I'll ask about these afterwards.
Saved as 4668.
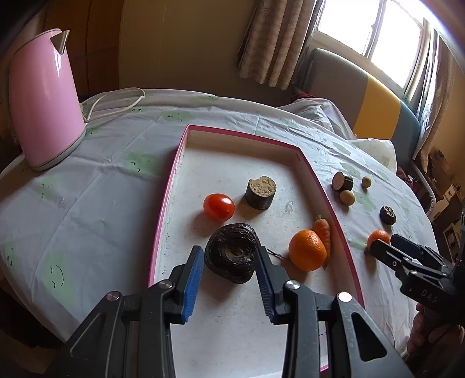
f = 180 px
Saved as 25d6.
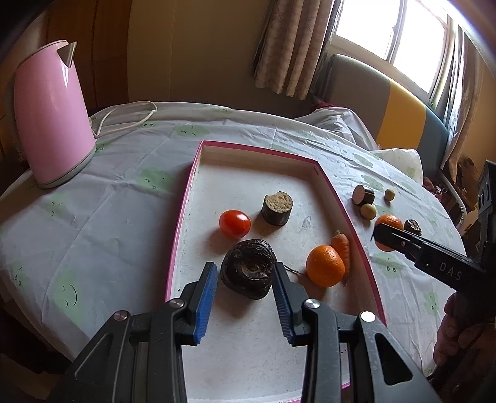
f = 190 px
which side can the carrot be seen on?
Right.
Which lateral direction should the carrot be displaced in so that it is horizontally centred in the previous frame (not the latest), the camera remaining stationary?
Left.
